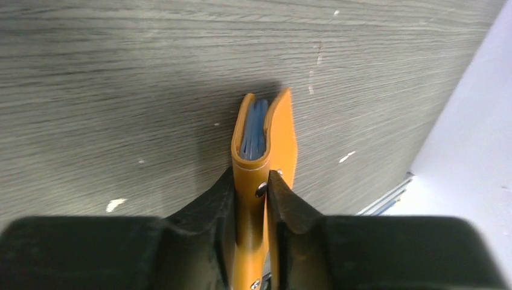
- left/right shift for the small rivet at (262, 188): Right: 0.5 cm
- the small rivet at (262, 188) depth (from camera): 12.0 cm
